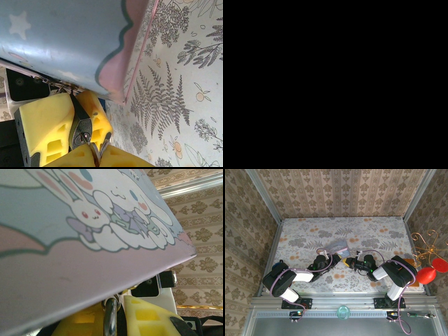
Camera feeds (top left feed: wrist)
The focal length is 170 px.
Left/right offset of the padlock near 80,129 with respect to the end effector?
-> Left: 0.4 in.
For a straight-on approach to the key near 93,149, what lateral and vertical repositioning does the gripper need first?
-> Left: 0.1 in, up: 0.4 in.
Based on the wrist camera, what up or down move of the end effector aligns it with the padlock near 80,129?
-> Up: 0.2 in.
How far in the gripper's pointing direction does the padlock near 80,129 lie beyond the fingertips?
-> 0.6 in.
